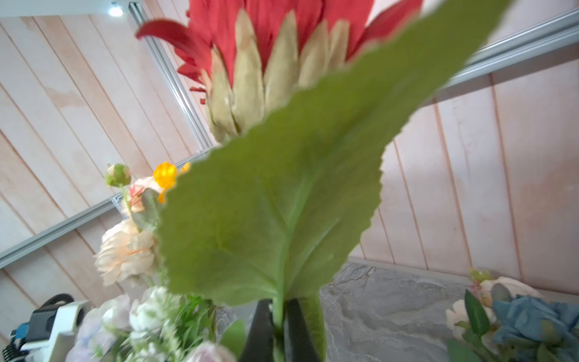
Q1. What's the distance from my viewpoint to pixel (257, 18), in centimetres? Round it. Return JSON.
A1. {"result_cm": 6}

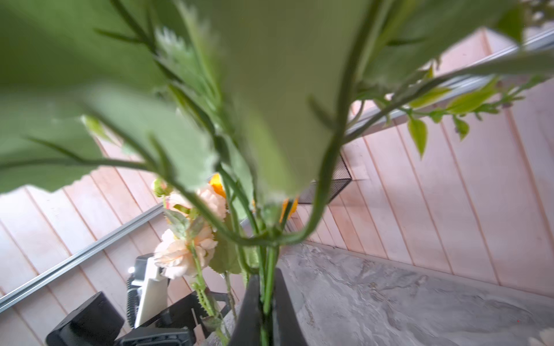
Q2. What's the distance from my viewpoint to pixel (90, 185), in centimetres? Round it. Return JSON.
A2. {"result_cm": 62}

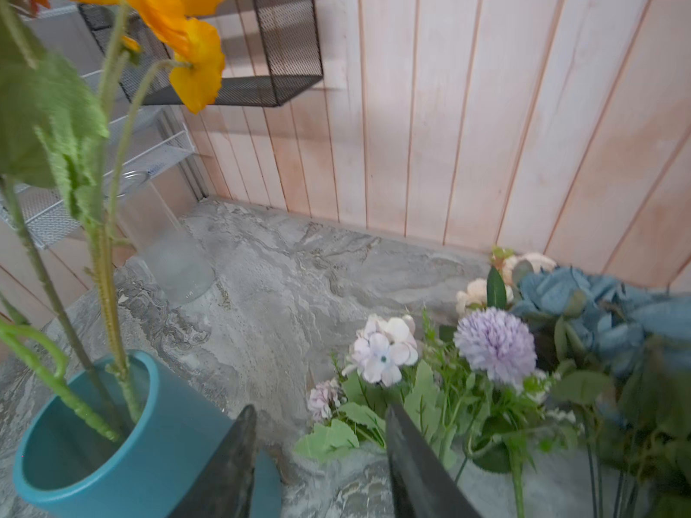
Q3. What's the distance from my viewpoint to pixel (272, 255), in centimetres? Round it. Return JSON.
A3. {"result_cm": 54}

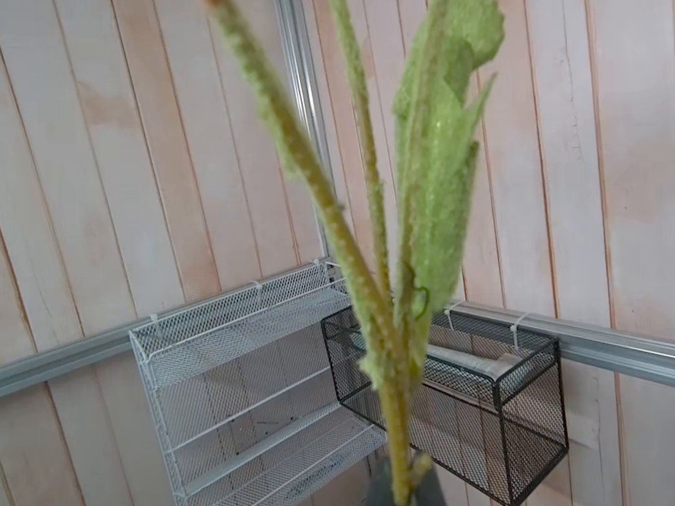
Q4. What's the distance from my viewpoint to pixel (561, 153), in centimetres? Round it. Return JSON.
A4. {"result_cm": 44}

